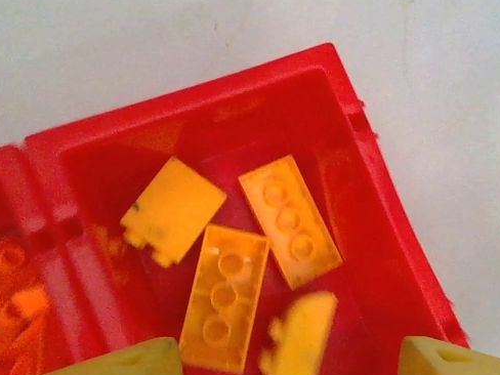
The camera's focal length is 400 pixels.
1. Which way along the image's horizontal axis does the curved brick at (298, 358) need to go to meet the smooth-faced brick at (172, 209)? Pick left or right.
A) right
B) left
B)
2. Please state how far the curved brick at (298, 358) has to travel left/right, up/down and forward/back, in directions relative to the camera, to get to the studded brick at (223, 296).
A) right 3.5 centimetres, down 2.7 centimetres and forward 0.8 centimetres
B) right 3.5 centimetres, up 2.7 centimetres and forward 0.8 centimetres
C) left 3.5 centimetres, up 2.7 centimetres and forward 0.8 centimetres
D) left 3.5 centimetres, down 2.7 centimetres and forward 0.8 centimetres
C)
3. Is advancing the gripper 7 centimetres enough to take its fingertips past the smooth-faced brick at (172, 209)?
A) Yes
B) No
B)
